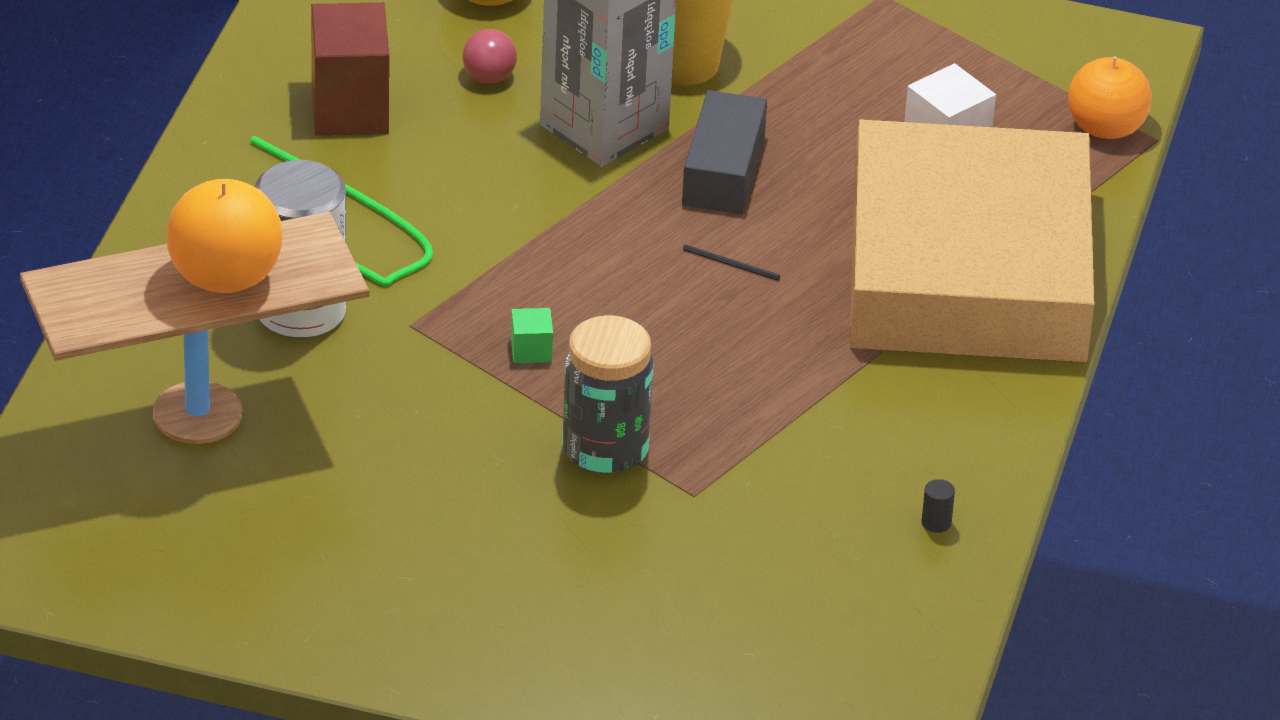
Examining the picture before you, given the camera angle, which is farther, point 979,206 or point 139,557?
point 979,206

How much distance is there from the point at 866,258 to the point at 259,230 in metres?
0.479

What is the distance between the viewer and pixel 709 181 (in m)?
3.886

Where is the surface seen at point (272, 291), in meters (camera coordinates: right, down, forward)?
(-0.259, -0.048, 3.615)

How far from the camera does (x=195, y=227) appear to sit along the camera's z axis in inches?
140.35

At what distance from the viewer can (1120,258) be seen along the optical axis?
388.1 cm

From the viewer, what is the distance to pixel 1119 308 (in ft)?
16.291

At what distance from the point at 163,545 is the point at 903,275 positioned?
1.920 ft

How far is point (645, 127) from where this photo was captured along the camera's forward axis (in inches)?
155.70

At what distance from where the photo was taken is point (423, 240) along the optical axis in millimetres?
3856

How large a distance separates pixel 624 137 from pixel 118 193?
1.207 m

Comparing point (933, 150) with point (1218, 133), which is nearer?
point (933, 150)

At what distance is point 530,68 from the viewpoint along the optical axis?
158.71 inches

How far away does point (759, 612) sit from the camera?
357.1 centimetres

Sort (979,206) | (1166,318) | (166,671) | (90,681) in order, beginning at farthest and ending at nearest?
1. (1166,318)
2. (90,681)
3. (979,206)
4. (166,671)

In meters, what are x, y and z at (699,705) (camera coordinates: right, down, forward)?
(0.041, 0.236, 3.499)

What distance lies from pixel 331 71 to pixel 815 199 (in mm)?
382
